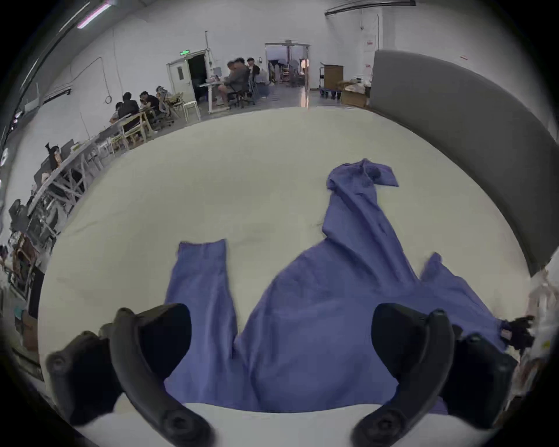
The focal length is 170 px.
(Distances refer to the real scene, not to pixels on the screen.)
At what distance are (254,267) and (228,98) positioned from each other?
430.5cm

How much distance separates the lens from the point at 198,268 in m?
0.215

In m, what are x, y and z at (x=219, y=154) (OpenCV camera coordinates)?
(-0.183, -0.213, 0.456)

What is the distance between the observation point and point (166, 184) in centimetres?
37.4

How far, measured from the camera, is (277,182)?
13.48 inches

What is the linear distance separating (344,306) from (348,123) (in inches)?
30.09

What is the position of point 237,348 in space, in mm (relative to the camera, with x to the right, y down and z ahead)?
(-48, 142, 151)

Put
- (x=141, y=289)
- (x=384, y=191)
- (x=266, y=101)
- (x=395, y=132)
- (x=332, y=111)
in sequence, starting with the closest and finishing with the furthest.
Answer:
(x=141, y=289)
(x=384, y=191)
(x=395, y=132)
(x=332, y=111)
(x=266, y=101)

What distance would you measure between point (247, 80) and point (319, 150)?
378.4 cm

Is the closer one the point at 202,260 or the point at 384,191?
the point at 202,260

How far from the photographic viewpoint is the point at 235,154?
1.463 feet

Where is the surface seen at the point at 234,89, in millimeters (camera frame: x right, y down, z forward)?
(-975, -2905, 2715)

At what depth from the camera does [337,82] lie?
3.488m

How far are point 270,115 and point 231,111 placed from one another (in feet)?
10.538

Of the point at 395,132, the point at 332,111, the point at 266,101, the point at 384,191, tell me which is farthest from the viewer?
the point at 266,101

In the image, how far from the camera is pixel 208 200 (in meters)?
0.315

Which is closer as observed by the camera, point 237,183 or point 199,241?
point 199,241

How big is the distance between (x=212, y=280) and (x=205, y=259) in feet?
0.126

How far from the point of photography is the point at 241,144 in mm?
494

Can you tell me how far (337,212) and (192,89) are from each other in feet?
22.469

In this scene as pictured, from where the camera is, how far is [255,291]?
0.198 metres

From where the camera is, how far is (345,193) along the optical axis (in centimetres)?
28.6

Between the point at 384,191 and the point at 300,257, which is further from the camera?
the point at 384,191
